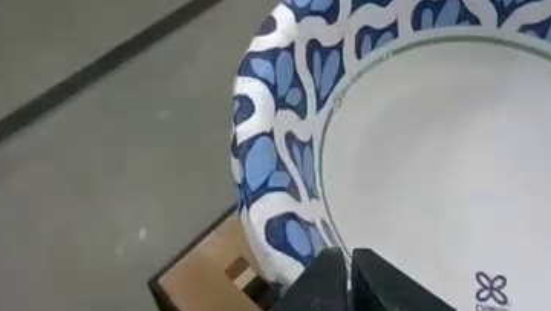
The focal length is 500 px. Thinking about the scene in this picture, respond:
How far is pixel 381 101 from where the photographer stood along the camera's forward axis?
0.575 feet

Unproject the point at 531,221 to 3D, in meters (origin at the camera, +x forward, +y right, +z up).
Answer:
(0.165, 0.088, -0.023)

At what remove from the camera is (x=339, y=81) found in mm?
169

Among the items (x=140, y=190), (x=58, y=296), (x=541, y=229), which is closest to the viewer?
(x=541, y=229)

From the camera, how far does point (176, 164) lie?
1.290m

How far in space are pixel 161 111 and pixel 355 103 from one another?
126.2 cm

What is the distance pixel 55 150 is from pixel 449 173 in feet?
4.313

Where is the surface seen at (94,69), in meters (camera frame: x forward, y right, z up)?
(1.471, -0.520, 0.245)

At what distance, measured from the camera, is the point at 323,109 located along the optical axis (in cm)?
16.5

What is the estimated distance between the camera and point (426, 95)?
0.590ft

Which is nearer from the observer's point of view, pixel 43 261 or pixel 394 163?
pixel 394 163

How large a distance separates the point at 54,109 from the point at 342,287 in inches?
57.46

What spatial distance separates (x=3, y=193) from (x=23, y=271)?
22.9cm

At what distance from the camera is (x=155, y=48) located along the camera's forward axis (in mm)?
1507

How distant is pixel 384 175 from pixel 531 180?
0.055 metres

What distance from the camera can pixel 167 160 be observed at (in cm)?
129.7

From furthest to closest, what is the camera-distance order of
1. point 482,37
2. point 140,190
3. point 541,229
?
point 140,190
point 482,37
point 541,229

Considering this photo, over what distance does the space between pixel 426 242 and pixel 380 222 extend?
0.68 inches

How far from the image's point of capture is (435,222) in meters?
0.163

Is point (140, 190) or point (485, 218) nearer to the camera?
point (485, 218)

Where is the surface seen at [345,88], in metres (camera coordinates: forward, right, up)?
(0.171, 0.024, 0.023)

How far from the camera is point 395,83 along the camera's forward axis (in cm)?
17.8

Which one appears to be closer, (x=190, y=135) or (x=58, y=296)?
(x=58, y=296)
